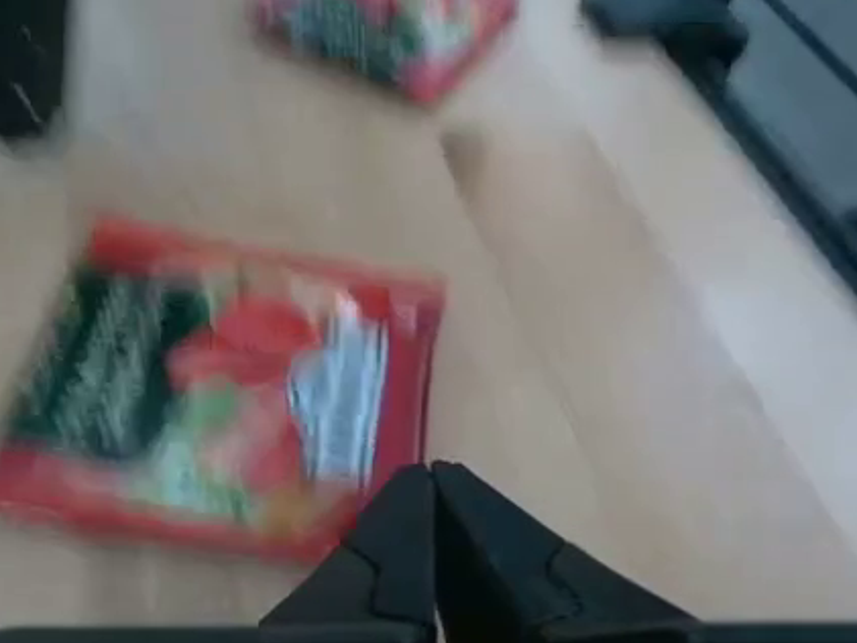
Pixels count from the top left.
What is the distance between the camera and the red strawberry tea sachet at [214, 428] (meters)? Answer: ~0.124m
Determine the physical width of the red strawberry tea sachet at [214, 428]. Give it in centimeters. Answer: ~7.8cm
